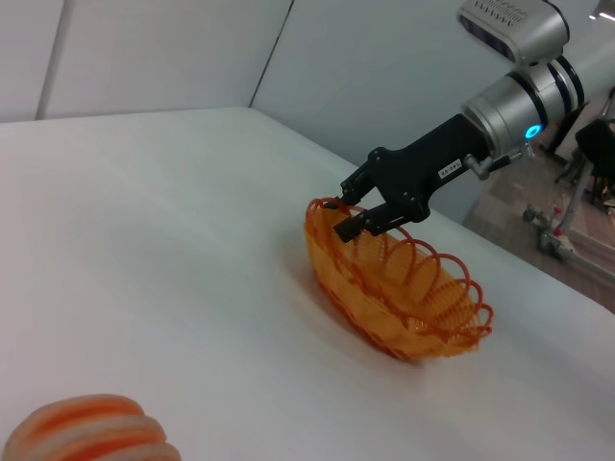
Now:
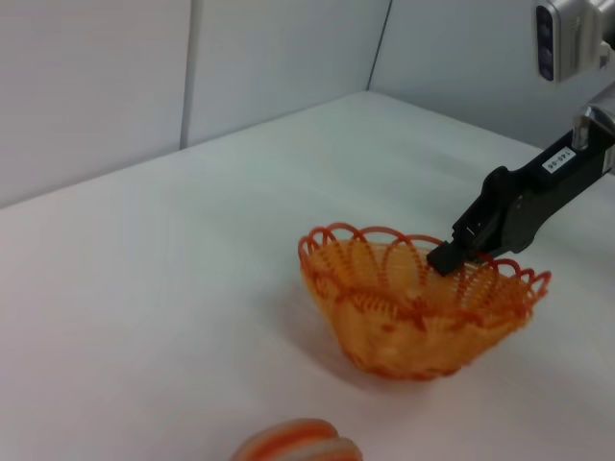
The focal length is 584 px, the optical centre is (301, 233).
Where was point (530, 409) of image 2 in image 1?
[349, 415]
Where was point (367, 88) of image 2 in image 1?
[250, 105]
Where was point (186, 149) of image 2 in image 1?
[41, 121]
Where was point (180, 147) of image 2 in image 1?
[35, 117]
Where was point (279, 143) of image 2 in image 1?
[148, 136]
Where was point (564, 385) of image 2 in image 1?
[384, 396]
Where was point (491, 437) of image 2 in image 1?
[306, 437]
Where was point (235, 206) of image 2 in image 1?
[86, 186]
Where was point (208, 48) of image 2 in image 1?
[82, 21]
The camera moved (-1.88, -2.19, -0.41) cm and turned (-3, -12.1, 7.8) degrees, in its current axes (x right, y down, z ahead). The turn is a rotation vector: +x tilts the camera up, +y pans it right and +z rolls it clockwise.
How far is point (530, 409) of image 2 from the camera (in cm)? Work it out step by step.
Match in image 1: (349, 415)
Lens distortion: small
Without the rotation = (349, 415) rotated by (3, 12.1, -7.8) degrees = (499, 372)
Parallax in y = 372 - 409 = -37 px
Pixels from centre = 372 - 233 = 139 px
Depth = (focal length · move down - pixels from centre · move ahead) / parallax = (584 · (-2.19) - 139 · (-0.41)) / (-37) = (-1278.96 - (-56.99)) / (-37) = -1221.97 / (-37) = 33.0 cm
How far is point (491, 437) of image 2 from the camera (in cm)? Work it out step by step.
Match in image 1: (306, 437)
Lens distortion: small
Without the rotation = (306, 437) rotated by (3, 12.1, -7.8) degrees = (456, 398)
Parallax in y = 398 - 437 = -39 px
Pixels from centre = 398 - 233 = 165 px
Depth = (focal length · move down - pixels from centre · move ahead) / parallax = (584 · (-2.19) - 165 · (-0.41)) / (-39) = (-1278.96 - (-67.65)) / (-39) = -1211.31 / (-39) = 31.1 cm
